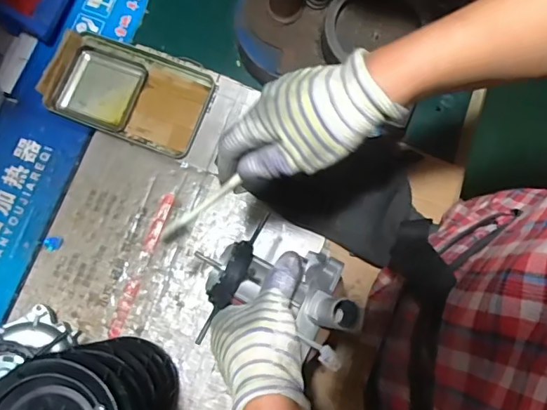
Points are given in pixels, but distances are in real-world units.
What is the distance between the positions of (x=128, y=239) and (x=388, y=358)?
359 mm

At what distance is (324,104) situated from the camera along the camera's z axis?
0.328 m

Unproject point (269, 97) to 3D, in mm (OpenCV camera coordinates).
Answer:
(-3, -77, 347)

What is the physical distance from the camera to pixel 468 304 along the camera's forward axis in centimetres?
23.1

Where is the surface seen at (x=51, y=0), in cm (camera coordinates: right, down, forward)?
(-28.5, -26.2, 61.7)

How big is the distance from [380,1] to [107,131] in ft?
1.225

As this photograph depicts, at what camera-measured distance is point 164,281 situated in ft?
1.901

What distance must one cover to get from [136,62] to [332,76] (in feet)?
1.237

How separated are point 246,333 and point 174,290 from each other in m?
0.229

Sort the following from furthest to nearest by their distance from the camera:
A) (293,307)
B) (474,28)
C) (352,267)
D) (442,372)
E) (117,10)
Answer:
(117,10) → (352,267) → (293,307) → (474,28) → (442,372)

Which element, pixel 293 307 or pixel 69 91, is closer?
pixel 293 307

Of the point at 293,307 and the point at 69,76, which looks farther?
the point at 69,76

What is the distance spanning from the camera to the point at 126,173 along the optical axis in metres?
0.605

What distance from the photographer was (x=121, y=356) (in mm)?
413

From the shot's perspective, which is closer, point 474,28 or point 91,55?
point 474,28

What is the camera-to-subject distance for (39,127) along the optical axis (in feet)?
2.016

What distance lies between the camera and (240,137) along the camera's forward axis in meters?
0.359

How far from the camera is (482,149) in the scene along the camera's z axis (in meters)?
0.922

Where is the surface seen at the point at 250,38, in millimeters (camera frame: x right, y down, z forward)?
(-29, -207, 599)

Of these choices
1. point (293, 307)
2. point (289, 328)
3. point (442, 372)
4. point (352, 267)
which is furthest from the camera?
point (352, 267)

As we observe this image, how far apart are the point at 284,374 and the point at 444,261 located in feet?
0.473

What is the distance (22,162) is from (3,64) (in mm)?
132

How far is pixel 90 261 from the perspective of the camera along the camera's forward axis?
58.2cm
